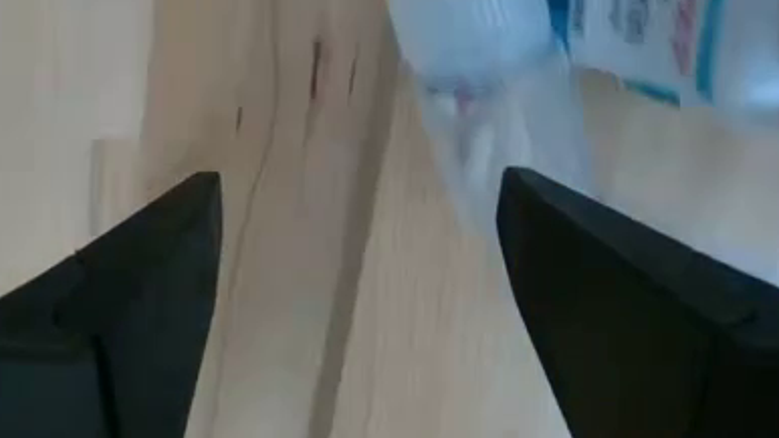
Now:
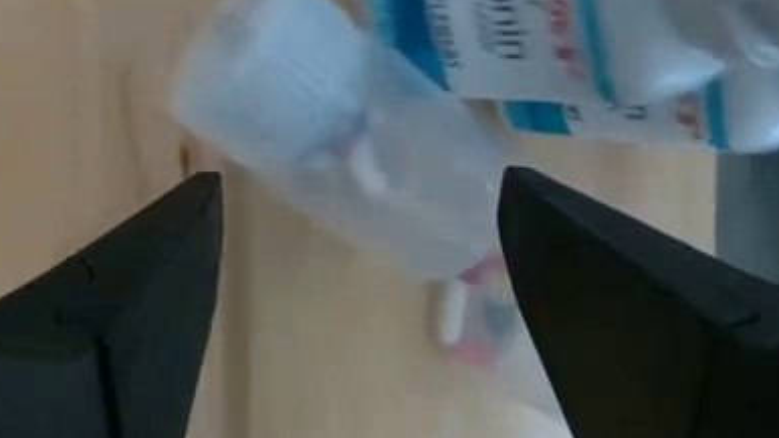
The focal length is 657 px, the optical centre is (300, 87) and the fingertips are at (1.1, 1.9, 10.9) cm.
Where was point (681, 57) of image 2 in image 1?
[777, 78]
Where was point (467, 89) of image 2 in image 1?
[583, 58]
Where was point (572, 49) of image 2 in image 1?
[685, 46]
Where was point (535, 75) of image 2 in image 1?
[647, 59]
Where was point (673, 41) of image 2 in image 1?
[773, 62]
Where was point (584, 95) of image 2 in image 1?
[684, 86]
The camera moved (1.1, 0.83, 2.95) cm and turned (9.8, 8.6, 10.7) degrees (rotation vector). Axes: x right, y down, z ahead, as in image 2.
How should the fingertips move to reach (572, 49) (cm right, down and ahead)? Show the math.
In image 1: (685, 46)
Lens distortion: small
Without the rotation = (685, 46) rotated by (-9.8, -8.6, -10.7) degrees = (559, 100)
Shift in y = 100 - 49 = 51 px
Pixels from centre = 100 - 87 = 13 px
Depth = (focal length * move down - pixels from centre * move ahead) / shift = (657 * 0.83 - 13 * 2.95) / 51 = (545.31 - 38.35) / 51 = 506.96 / 51 = 9.9 cm
Right of the camera = (x - centre x) * depth / focal length = (572 - 300) * 9.9 / 657 = 4.1 cm
Down from the camera = (y - centre y) * depth / focal length = (49 - 87) * 9.9 / 657 = -0.6 cm
From the fingertips = (right, down, depth) - fingertips = (4.1, -0.6, 9.9) - (1.1, 1.9, 10.9) = (3.0, -2.5, -1.0) cm
Between the fingers? no
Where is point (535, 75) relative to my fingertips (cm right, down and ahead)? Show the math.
In image 1: (647, 59)
Lens distortion: small
Without the rotation = (647, 59) rotated by (-9.8, -8.6, -10.7) degrees = (529, 118)
Shift in y = 118 - 75 = 43 px
Pixels from centre = 118 - 87 = 31 px
Depth = (focal length * move down - pixels from centre * move ahead) / shift = (657 * 0.83 - 31 * 2.95) / 43 = (545.31 - 91.45) / 43 = 453.86 / 43 = 10.6 cm
Right of the camera = (x - centre x) * depth / focal length = (535 - 300) * 10.6 / 657 = 3.8 cm
Down from the camera = (y - centre y) * depth / focal length = (75 - 87) * 10.6 / 657 = -0.2 cm
From the fingertips = (right, down, depth) - fingertips = (3.8, -0.2, 10.6) - (1.1, 1.9, 10.9) = (2.7, -2.1, -0.3) cm
Between the fingers? no
